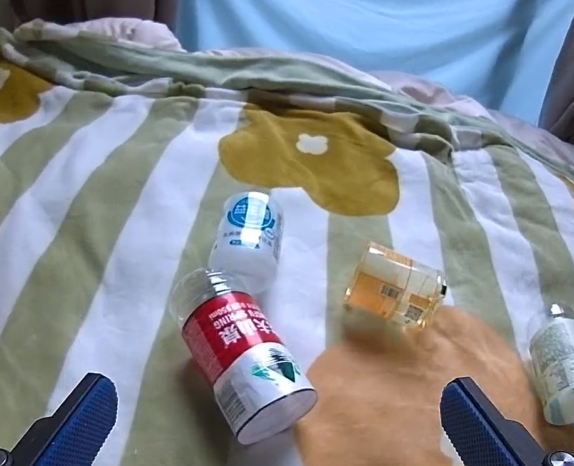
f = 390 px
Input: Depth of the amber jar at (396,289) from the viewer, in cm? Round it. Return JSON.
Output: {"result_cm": 31}
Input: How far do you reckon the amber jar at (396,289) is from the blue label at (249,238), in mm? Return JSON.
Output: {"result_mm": 129}
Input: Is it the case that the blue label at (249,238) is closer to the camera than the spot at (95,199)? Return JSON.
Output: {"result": true}
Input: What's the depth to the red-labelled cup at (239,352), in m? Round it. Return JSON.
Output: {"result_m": 0.23}
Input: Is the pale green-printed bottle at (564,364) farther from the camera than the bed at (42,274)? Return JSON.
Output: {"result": false}
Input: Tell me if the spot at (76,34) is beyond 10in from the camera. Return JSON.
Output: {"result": true}
